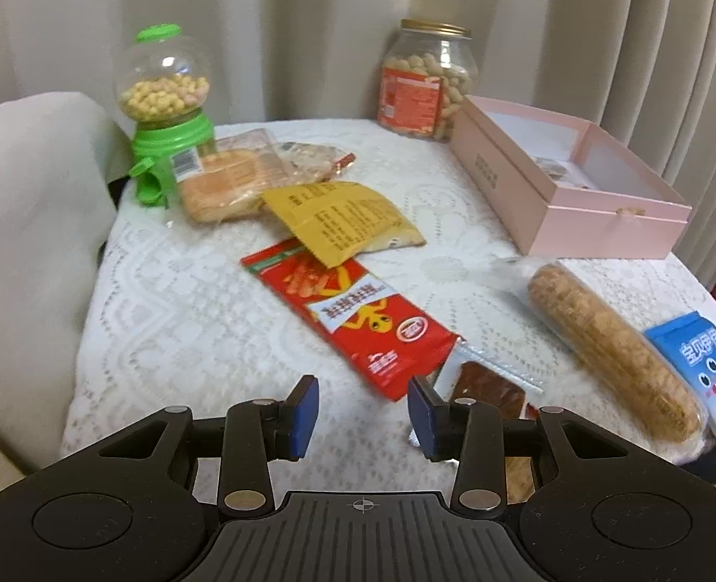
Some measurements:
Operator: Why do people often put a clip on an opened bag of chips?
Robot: To keep them crisp.
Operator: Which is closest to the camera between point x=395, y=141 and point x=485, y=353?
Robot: point x=485, y=353
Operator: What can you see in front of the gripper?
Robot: A table with a lacy white cloth holds several packaged snacks, a green candy dispenser, a clear jar with a gold lid and an open pink box.
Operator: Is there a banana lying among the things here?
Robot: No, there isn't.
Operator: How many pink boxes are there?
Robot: Just one.
